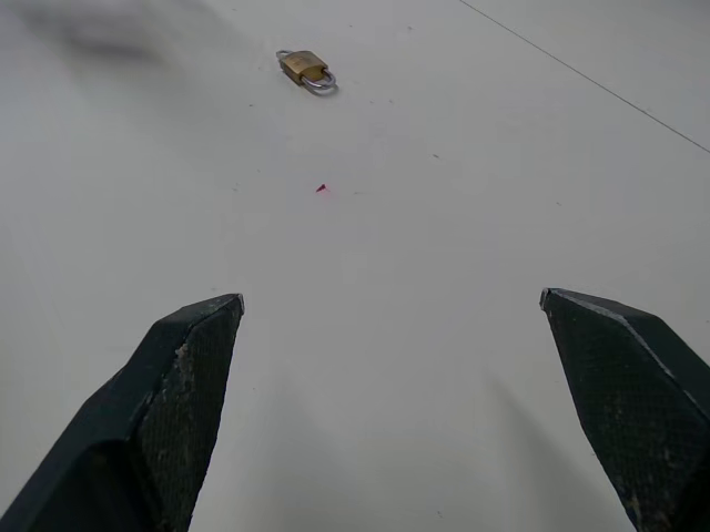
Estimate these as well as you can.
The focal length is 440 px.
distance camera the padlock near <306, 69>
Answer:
Looks like 282 mm.
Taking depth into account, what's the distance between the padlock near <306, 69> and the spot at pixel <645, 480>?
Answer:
The distance is about 280 mm.
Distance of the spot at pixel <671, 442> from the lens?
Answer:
Roughly 61 mm from the viewpoint.
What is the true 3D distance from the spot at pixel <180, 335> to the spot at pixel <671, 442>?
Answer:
The distance is about 77 mm.
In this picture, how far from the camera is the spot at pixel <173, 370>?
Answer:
About 66 mm from the camera.
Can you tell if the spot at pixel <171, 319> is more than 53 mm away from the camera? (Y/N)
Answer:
Y
